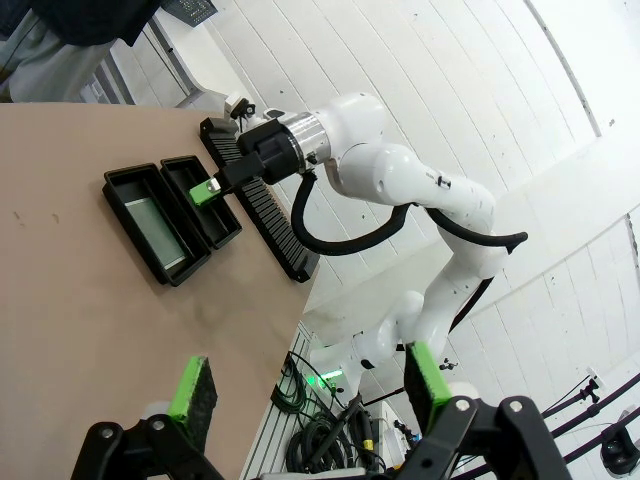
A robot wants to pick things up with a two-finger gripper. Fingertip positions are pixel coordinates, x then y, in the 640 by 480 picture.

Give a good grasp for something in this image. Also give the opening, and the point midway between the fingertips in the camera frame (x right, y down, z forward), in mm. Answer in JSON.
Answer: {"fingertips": [[170, 263], [186, 297]], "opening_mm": 56, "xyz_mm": [-207, 53, 506]}

